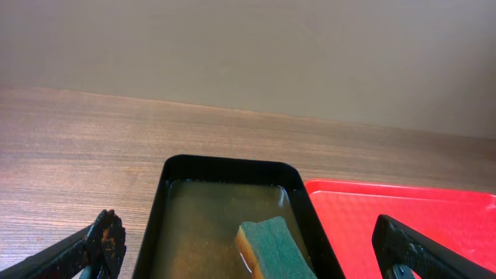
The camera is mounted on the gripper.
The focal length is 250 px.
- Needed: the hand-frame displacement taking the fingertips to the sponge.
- 0.024 meters to the right, 0.138 meters down, 0.099 meters forward.
